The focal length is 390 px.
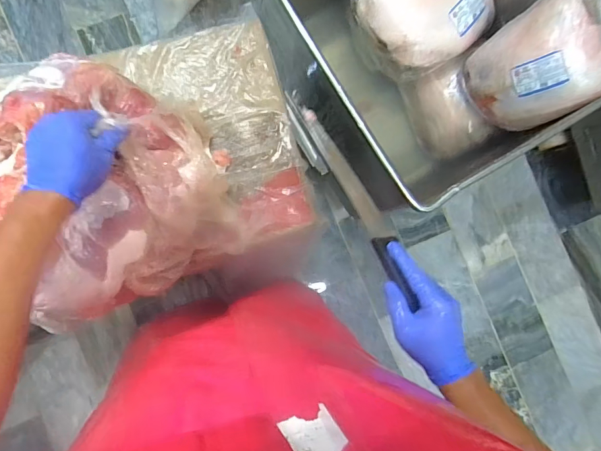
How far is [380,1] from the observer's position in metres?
0.96

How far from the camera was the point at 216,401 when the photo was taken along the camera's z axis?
24.8 cm

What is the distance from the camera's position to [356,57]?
1.20 metres

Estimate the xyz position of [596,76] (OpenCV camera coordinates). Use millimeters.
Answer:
(616, -312, 875)

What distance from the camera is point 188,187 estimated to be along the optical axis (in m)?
0.53

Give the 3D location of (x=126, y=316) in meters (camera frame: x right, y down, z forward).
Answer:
(-0.589, 0.308, 1.288)

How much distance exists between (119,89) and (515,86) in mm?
875

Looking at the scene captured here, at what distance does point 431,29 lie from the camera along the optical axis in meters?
0.97

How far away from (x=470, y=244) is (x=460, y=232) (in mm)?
58

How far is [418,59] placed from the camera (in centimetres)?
104.0

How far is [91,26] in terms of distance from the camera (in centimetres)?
130.2

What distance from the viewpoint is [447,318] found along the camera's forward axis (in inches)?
19.31

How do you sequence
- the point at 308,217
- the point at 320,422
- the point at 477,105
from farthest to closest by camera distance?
the point at 477,105 → the point at 308,217 → the point at 320,422

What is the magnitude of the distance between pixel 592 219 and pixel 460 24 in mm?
966

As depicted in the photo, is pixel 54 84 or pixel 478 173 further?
pixel 478 173

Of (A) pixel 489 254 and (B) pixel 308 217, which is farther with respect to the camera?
(A) pixel 489 254

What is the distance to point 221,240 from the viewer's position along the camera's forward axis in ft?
2.08

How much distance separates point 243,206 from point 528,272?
1296 mm

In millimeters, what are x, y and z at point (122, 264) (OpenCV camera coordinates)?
(-229, 50, 492)

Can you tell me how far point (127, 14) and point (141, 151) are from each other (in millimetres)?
1103

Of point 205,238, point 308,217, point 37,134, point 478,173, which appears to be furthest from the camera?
point 478,173

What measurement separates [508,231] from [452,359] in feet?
3.97

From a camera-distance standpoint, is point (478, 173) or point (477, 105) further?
point (477, 105)
